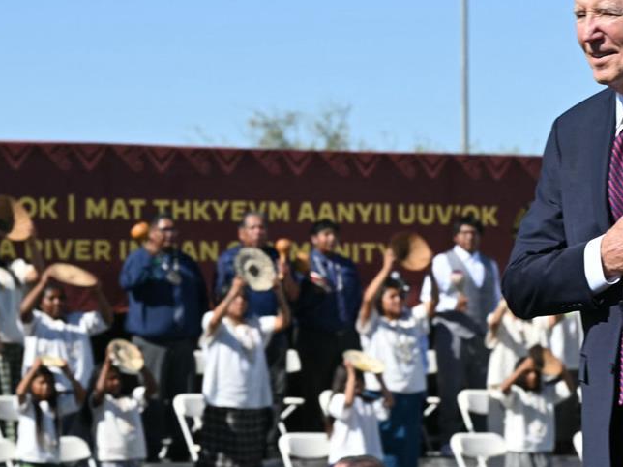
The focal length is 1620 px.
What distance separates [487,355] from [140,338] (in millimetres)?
2731

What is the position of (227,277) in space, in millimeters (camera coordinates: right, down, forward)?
(-605, 315, 11737)

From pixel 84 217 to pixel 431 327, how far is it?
284 centimetres

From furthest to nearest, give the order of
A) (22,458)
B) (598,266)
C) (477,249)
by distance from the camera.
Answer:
(477,249), (22,458), (598,266)

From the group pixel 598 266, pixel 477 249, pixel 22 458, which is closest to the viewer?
pixel 598 266

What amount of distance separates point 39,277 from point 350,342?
236 centimetres

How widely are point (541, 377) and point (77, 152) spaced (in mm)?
3971

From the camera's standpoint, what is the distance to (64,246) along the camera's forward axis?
41.0 feet

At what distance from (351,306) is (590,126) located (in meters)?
9.32

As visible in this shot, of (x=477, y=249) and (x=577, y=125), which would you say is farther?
(x=477, y=249)

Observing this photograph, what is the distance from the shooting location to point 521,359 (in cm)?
1217

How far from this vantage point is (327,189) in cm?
1317

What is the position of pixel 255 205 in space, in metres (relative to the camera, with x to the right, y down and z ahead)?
(-0.45, -0.23, 13.03)

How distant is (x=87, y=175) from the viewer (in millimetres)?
12702

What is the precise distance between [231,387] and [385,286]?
156cm

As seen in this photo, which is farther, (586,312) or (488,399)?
(488,399)

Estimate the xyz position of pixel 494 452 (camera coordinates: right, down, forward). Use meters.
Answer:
(1.35, 1.61, 11.94)

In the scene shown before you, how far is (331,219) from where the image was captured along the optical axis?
42.4ft

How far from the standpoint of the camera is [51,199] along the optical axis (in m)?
12.6

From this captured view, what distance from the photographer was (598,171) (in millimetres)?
2863

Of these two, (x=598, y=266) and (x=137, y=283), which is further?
(x=137, y=283)

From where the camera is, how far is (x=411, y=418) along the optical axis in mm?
12044

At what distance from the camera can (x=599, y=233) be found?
2.85 m
